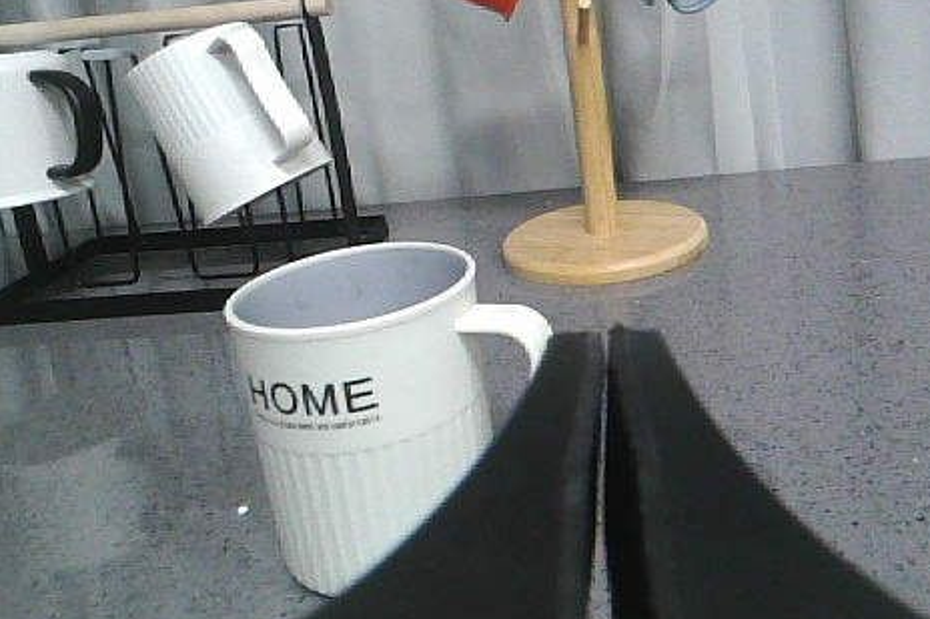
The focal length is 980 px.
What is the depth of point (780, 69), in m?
0.77
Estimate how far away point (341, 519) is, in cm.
31.6
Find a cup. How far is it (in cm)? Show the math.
Pixel: (359, 379)
Edge pixels: (264, 473), (470, 259)
Span in the image = √((470 − 264)² + (473 − 259)²) = 297 px
Physical span ≈ 9.6 cm
Distance = focal length × physical span ÷ span in the image = 980 × 9.6 ÷ 297 = 31.7 cm
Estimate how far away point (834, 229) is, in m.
0.63
